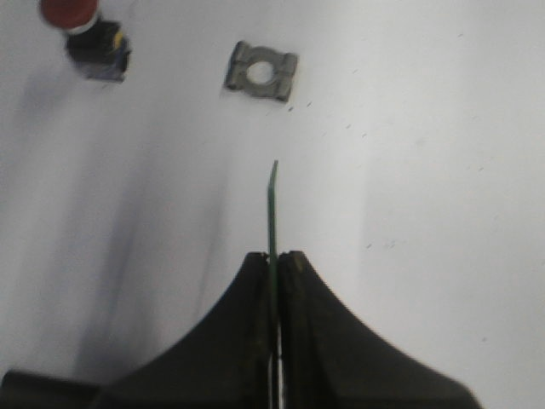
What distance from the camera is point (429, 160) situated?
1.040 feet

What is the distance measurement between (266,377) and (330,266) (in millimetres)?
231

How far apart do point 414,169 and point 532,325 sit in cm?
13.0

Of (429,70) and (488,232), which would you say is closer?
(488,232)

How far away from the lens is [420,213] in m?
0.306

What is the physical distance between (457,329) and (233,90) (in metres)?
0.238

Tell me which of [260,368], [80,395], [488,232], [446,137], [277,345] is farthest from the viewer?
[446,137]

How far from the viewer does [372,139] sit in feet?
1.061

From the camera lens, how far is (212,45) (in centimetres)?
35.1

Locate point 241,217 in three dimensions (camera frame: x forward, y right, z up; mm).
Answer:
(310, -24, -24)

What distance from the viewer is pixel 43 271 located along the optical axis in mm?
303

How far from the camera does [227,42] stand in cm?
35.1

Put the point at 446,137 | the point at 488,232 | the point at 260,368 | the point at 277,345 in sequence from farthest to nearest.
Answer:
the point at 446,137 > the point at 488,232 > the point at 277,345 > the point at 260,368

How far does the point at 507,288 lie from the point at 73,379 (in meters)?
0.302

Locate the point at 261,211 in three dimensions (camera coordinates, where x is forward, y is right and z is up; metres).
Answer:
(0.311, -0.009, -0.019)

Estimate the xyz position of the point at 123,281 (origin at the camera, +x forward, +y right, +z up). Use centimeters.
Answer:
(30.0, -10.7, -6.9)

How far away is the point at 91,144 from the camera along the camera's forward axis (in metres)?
0.329

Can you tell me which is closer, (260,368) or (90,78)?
(260,368)

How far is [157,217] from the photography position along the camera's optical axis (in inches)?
12.27

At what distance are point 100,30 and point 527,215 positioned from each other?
1.093 feet

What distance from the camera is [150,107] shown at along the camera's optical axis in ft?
1.103

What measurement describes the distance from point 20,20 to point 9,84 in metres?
0.061

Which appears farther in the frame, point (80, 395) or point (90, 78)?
point (90, 78)
